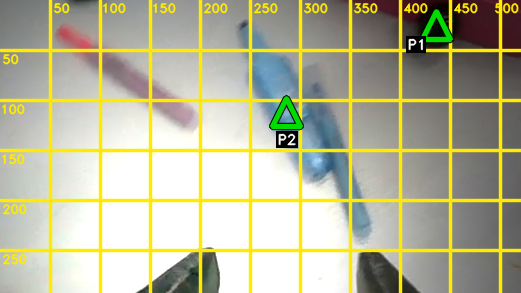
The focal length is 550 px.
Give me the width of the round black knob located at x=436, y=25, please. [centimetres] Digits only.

2.8

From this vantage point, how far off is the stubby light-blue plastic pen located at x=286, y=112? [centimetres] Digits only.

34.9

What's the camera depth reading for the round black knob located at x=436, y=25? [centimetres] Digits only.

37.0

